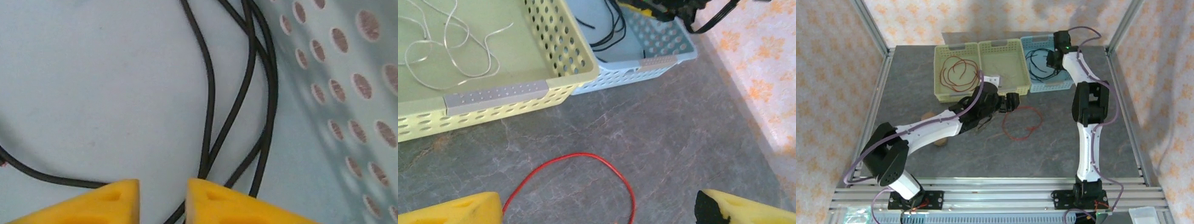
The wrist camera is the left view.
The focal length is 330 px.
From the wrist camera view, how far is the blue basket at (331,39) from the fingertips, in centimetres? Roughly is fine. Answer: roughly 7 cm
